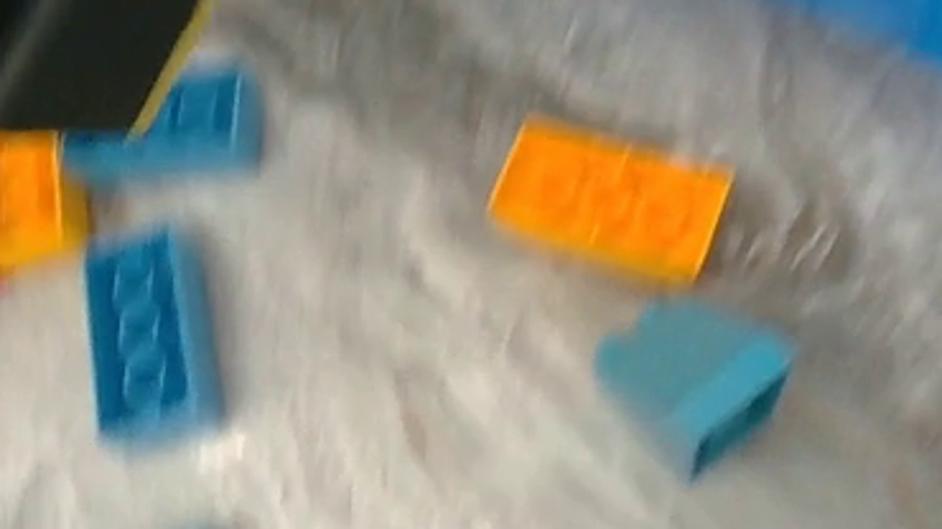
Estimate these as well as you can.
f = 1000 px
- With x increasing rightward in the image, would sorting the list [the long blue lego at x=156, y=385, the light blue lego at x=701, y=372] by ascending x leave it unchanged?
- Yes.
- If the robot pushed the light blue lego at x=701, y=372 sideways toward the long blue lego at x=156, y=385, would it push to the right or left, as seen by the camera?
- Left.
